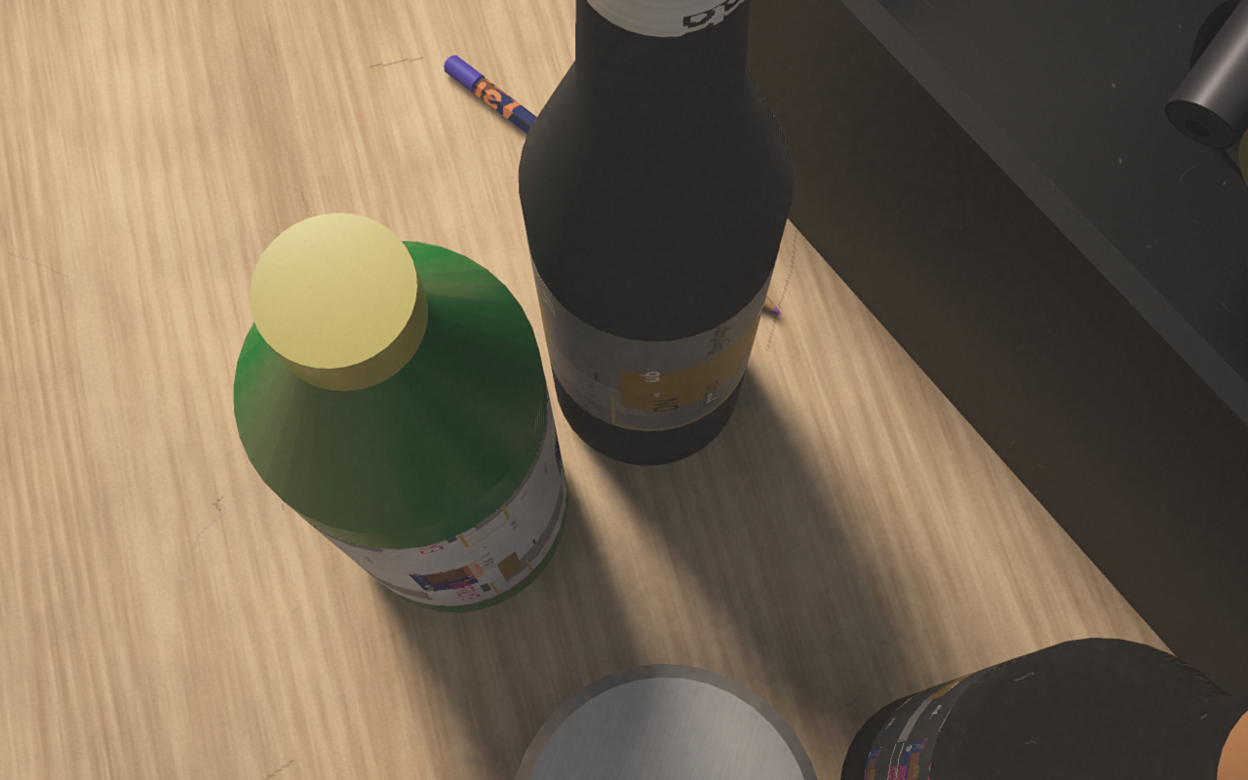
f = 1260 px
Point 375,100 lies at a distance from the bottle located at 402,411 of about 22.2 cm.
From where the picture was taken, the bottle located at 402,411 is about 24.7 cm away.
Point 375,100 sits 43.7 cm from the camera.
In the depth comparison of point 689,64 and point 739,135, the closer one is point 689,64.
The straight-line distance between point 972,684 and point 286,350 is 15.4 cm.
Seen from the camera, point 286,350 lies at a depth of 22.3 cm.
Relative to the camera, point 1036,441 sits at a depth of 36.8 cm.
From where the picture was taken, point 691,694 is about 34.2 cm away.
